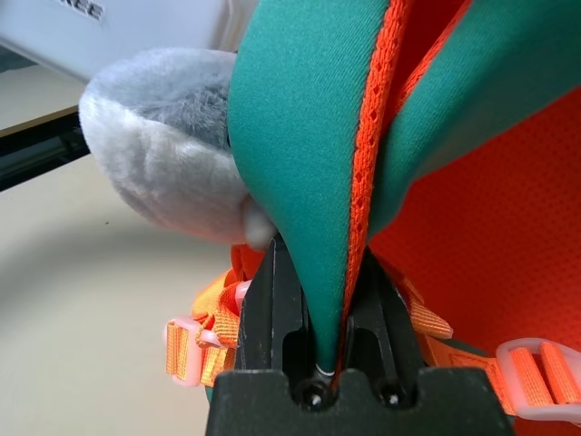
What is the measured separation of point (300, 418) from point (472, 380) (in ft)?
0.100

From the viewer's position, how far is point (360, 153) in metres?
0.065

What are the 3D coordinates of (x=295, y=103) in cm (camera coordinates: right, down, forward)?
(0.2, -2.2, 6.9)

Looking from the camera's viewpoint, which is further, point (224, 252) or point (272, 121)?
point (224, 252)

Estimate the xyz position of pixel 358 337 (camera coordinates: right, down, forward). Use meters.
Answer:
(0.016, 0.026, 0.077)

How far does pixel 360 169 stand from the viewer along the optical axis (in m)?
0.065

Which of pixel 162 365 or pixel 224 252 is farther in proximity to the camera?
pixel 224 252

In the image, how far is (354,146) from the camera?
0.065m

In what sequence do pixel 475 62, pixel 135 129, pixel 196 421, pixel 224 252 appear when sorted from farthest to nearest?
pixel 224 252
pixel 196 421
pixel 135 129
pixel 475 62

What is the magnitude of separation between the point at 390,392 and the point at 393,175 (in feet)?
0.131

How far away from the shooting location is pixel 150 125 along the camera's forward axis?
0.292ft

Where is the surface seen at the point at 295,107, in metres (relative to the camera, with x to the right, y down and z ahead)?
(0.002, -0.021, 0.069)

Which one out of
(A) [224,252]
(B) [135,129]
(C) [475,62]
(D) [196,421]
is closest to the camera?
(C) [475,62]

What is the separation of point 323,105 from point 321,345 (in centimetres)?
5.2

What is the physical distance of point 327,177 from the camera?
0.069 meters

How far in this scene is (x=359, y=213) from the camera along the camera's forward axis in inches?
2.70

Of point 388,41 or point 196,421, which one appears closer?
point 388,41

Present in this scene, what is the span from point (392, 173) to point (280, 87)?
0.090ft

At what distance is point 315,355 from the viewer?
8.1 centimetres

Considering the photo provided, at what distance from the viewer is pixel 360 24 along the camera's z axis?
0.061 metres

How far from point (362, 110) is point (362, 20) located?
15 millimetres

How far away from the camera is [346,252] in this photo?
0.244 feet

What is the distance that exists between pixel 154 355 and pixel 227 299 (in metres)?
0.183
